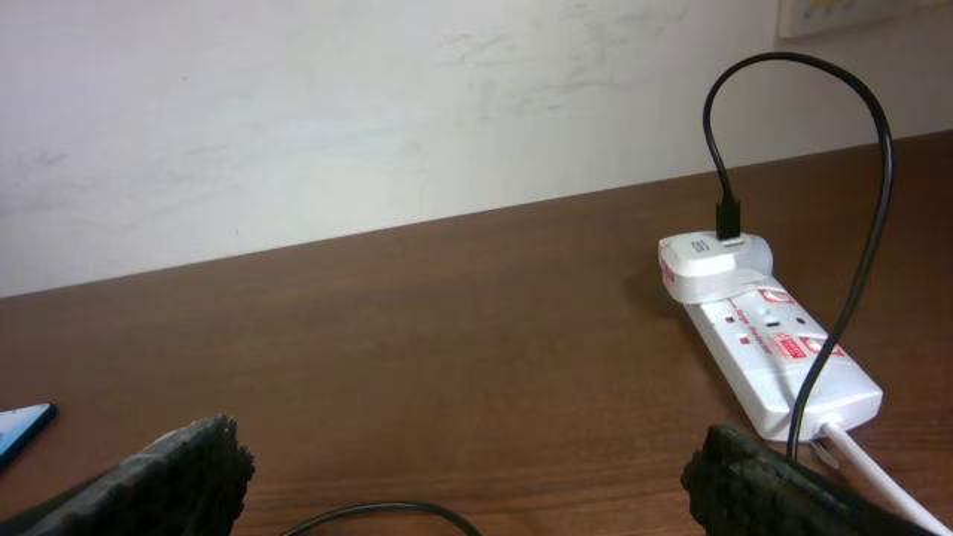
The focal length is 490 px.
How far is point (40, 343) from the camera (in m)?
0.558
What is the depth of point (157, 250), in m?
0.672
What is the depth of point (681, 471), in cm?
26.4
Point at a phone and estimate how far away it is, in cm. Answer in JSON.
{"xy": [40, 416], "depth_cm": 41.6}
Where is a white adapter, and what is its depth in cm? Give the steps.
Position in the image: (712, 268)
Endpoints: (711, 233), (723, 298)
Size in the image = √((723 − 711)² + (298 − 233)²) = 66 px
Physical size ≈ 4.7 cm
Depth = focal length × physical size / size in the image = 490 × 4.7 / 66 = 34.9 cm
